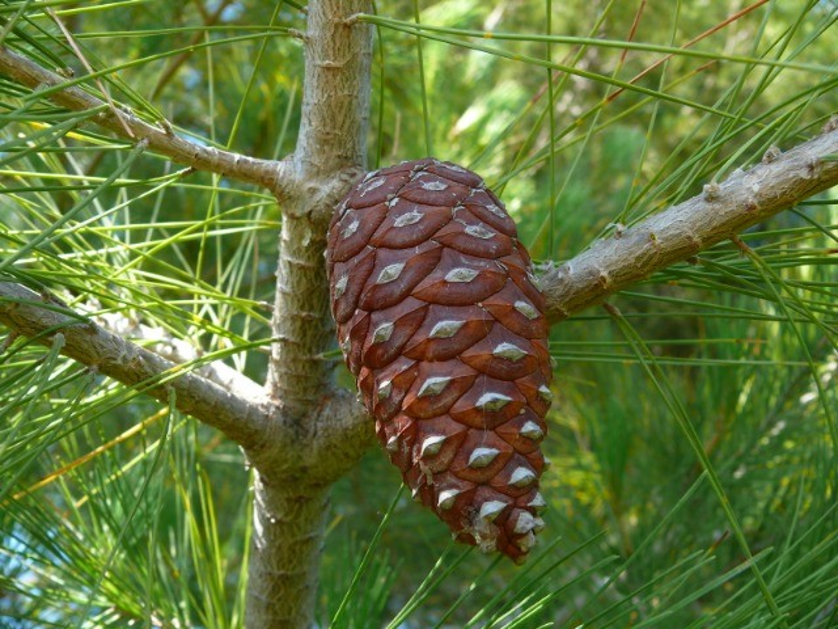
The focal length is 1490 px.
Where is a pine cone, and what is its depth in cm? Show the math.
Location: (445, 343)
Edges: (398, 167), (516, 560)
Apparent span = sqrt((516 - 398)^2 + (560 - 167)^2) = 410 px
Physical span ≈ 10.5 cm
Distance = focal length * physical span / apparent span = 1490 * 10.5 / 410 = 38.2 cm
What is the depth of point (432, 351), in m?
0.38
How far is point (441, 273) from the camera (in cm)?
38.4
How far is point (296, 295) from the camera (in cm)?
45.2
